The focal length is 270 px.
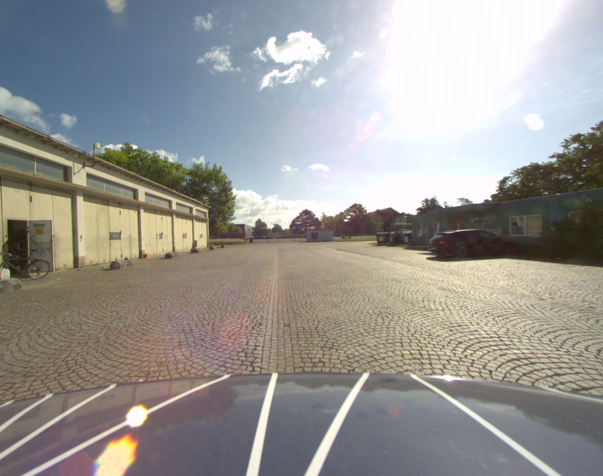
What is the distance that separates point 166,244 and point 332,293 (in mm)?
19270

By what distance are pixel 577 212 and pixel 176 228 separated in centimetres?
2621

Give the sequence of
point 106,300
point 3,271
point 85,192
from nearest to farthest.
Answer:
point 106,300 → point 3,271 → point 85,192

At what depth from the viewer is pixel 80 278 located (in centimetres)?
984

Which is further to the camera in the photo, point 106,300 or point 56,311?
point 106,300

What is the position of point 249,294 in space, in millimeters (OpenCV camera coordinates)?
(-1493, 1606, 7454)

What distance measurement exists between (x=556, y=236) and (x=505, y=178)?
34.1 meters

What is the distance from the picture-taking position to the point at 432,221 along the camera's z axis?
24.2m

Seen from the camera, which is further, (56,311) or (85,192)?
(85,192)

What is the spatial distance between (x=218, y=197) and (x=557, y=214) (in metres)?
38.7

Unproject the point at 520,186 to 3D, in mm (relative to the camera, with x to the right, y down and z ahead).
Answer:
(28964, -6947, 39346)

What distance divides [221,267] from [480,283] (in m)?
10.7

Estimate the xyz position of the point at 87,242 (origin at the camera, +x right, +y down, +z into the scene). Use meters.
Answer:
(-10.89, 0.24, 12.61)

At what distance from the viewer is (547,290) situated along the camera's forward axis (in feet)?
25.0

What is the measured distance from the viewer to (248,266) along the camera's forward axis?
14.2m

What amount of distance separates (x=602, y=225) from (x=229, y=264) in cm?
1783

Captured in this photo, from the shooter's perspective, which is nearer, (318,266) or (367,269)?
(367,269)

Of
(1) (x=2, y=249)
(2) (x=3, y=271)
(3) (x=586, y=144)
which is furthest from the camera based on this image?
(3) (x=586, y=144)

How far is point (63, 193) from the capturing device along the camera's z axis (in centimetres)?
1121

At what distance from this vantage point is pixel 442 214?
75.2ft

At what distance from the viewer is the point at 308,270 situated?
12088 millimetres

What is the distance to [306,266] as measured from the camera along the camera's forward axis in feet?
44.8

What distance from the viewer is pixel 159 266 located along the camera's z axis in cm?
1370
